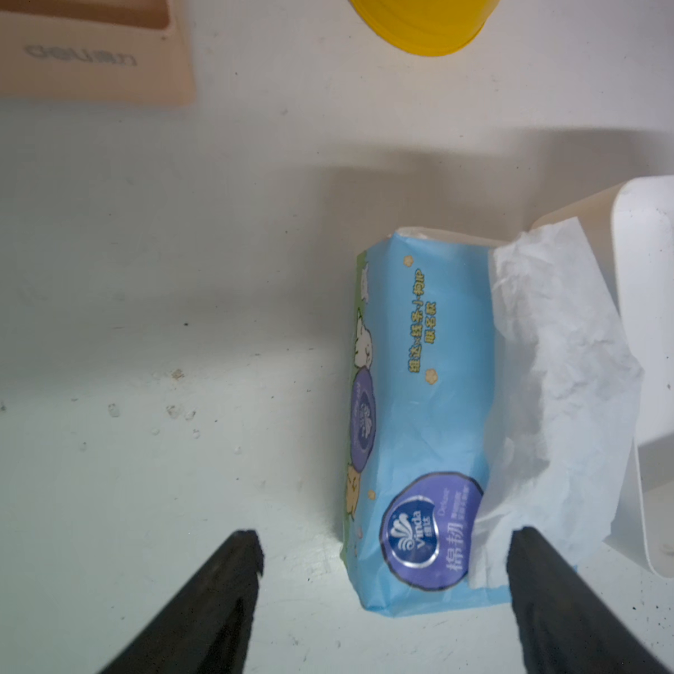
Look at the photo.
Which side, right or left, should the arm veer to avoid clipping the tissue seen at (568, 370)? left
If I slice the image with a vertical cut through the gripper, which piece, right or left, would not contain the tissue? left
